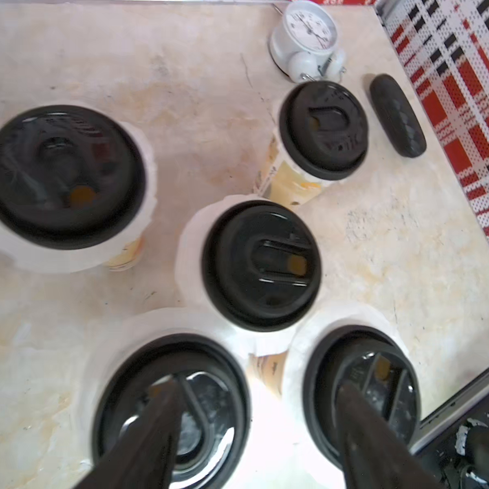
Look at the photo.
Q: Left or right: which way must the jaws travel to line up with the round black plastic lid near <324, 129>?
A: Right.
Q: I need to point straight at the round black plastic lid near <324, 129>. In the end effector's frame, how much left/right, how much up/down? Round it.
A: 6 cm right / 6 cm up.
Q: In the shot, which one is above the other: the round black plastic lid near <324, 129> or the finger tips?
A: The round black plastic lid near <324, 129>.
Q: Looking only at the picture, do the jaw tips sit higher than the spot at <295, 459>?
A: Yes.
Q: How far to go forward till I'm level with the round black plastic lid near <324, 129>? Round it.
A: 19 cm.
